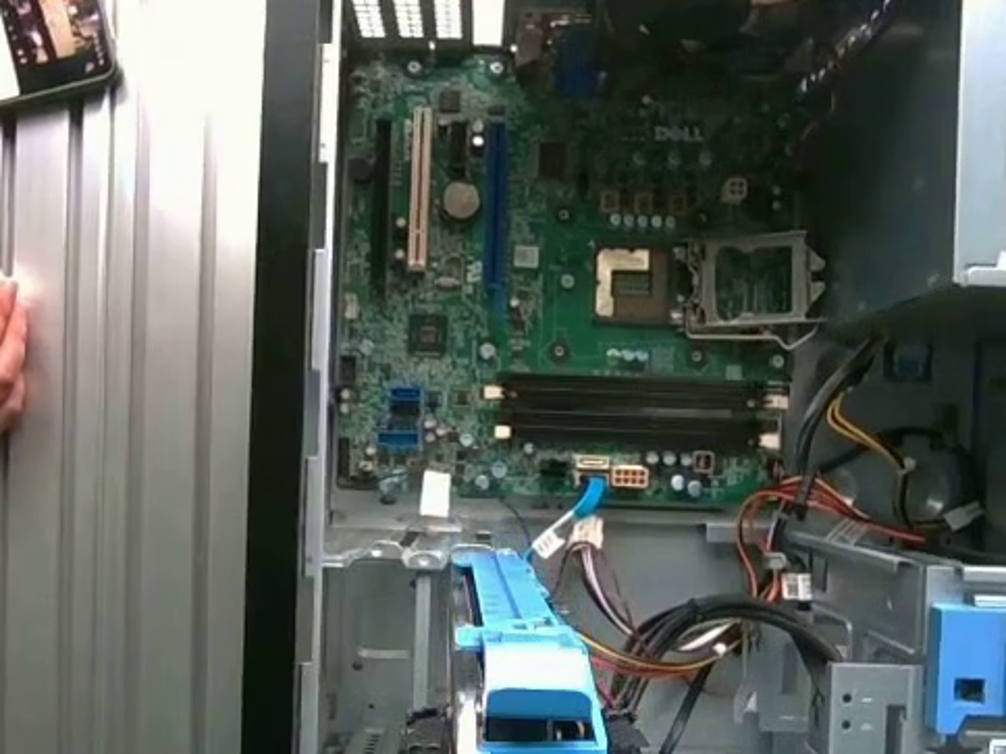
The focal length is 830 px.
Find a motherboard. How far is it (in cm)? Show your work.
Pixel: (578, 271)
Opposite edges: (573, 493), (583, 82)
Size in the image = √((583 - 573)² + (493 - 82)²) = 411 px
True size ≈ 22.4 cm
Depth = focal length × true size / size in the image = 830 × 22.4 / 411 = 45.2 cm
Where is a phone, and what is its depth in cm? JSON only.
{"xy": [7, 36], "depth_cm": 46.5}
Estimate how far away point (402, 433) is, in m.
0.450
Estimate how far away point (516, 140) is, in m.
0.451
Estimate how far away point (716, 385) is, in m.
0.443
